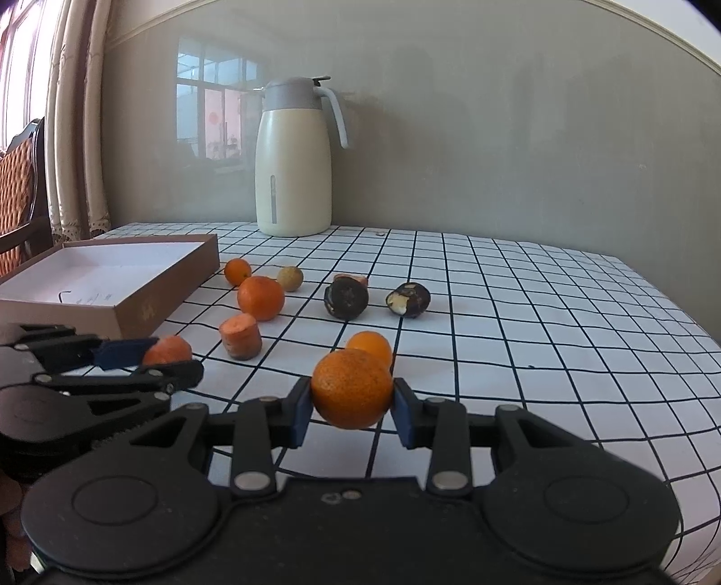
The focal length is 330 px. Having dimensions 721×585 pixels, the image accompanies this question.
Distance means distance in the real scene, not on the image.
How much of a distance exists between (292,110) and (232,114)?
0.218 meters

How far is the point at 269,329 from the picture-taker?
0.286 metres

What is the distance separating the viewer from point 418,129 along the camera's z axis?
53.6 cm

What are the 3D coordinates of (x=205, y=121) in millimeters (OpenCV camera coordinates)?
(-320, -405, 603)

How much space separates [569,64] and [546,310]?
50.5 cm

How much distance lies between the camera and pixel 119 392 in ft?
0.405

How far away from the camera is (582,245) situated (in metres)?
0.545

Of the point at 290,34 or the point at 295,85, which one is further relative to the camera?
the point at 290,34

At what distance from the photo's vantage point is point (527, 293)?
36.3cm

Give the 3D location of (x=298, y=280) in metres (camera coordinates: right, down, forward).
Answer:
(-0.056, -0.027, 0.347)

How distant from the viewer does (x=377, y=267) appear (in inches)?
16.77

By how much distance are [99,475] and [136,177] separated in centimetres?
89.8

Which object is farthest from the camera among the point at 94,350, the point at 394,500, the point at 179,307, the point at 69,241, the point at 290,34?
the point at 69,241

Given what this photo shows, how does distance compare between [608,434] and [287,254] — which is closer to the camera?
[608,434]

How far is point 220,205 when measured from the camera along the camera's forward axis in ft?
2.227

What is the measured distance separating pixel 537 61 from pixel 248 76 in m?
0.565

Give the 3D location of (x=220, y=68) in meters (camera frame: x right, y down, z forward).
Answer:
(-0.282, -0.510, 0.546)

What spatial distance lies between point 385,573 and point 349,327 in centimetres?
25.7

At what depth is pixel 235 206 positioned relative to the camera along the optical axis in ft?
2.206

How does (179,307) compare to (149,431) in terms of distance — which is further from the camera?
(179,307)

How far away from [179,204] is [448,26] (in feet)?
2.286

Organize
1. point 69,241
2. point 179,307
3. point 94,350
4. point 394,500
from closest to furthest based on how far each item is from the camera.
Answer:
point 394,500
point 94,350
point 179,307
point 69,241

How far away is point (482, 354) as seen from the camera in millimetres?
252
